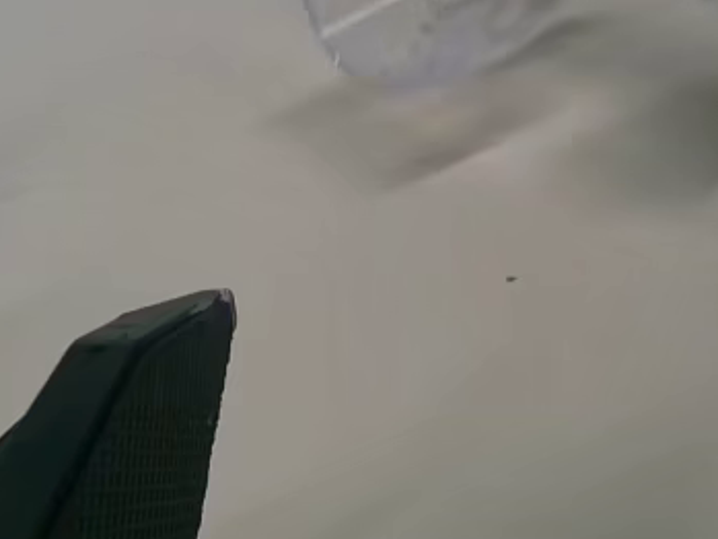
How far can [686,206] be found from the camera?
28.8 centimetres

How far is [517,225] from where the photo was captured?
0.28m

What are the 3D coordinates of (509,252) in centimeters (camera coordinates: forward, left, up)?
(26.7, -5.0, 0.6)

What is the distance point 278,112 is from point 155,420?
0.848 ft

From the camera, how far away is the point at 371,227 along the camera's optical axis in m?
0.27

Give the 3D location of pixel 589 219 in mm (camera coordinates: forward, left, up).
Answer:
(281, -81, 18)

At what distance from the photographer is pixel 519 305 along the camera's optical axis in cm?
24.8

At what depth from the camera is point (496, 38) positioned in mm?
299

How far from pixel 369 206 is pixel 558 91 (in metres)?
0.12

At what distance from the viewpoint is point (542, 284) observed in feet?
0.84

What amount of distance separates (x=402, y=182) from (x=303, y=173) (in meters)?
0.04

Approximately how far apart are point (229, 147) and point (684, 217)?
168mm

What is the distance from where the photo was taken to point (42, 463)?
66 millimetres

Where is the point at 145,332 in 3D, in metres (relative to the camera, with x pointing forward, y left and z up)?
(0.083, 0.021, -0.006)

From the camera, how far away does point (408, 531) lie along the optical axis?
191 millimetres

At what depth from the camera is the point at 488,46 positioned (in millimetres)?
301
